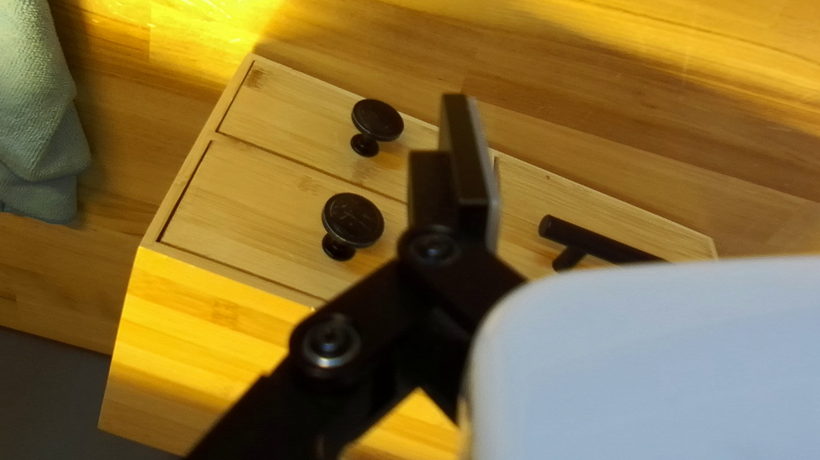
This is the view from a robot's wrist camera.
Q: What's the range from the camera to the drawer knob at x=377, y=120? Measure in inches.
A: 14.7 in
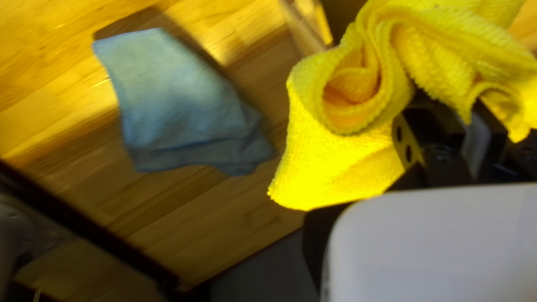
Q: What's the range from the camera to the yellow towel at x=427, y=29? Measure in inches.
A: 4.9 in
